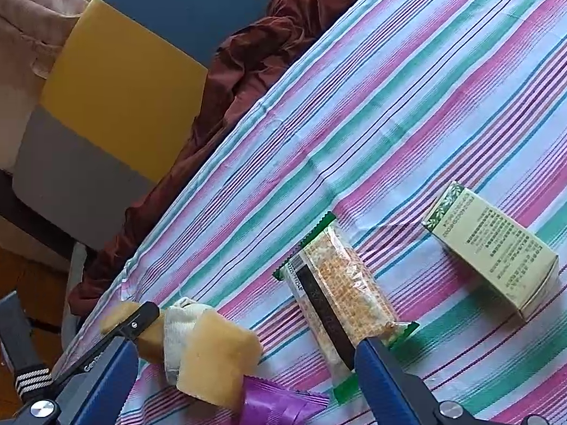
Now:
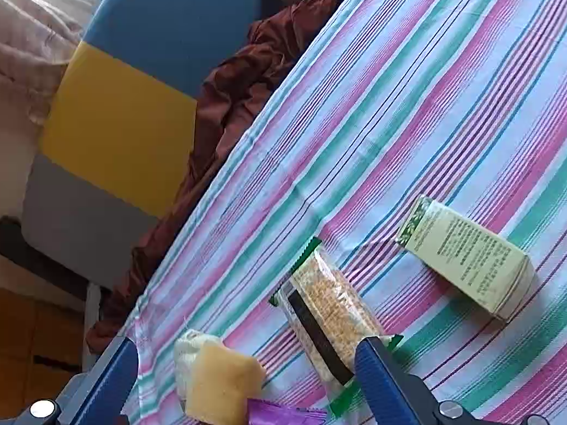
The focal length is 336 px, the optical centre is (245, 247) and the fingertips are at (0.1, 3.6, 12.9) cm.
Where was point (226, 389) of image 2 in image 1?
[222, 364]
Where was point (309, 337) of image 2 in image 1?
[317, 316]
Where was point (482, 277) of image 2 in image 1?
[512, 271]
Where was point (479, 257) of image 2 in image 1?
[510, 251]
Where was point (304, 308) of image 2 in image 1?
[314, 285]
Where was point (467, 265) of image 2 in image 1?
[498, 257]
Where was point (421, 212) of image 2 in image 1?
[452, 198]
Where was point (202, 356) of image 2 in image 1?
[199, 328]
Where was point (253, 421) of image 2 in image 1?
[249, 401]
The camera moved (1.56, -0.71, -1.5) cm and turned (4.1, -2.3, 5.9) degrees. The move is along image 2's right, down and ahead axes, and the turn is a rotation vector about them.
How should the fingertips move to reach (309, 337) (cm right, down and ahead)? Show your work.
In image 1: (317, 316)
Lens distortion: small
Without the rotation = (317, 316) rotated by (-4.1, 2.3, -5.9) degrees = (341, 334)
Shift in x = 341 − 309 = 32 px
Pixels from centre = 341 − 245 = 96 px
Depth = (focal length × move right − pixels from centre × move ahead) / shift = (336 × 1.56 − 96 × (-1.5)) / 32 = (524.16 − (-144)) / 32 = 668.16 / 32 = 20.9 cm
Right of the camera ≈ 4.1 cm
Down from the camera ≈ 5.9 cm
Offset = (right, down, depth) − fingertips = (4.1, 5.9, 20.9) − (0.1, 3.6, 12.9) = (4.0, 2.3, 8.0) cm
Would closing now pinch that exact spot? no
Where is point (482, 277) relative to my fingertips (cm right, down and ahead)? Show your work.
In image 1: (512, 271)
Lens distortion: too large to triangulate
Estimated depth ≈ 12.0 cm
Right of the camera ≈ 10.4 cm
Down from the camera ≈ 1.3 cm
Offset = (right, down, depth) − fingertips = (10.4, 1.3, 12.0) − (0.1, 3.6, 12.9) = (10.3, -2.3, -0.9) cm
Would closing now pinch that exact spot? no
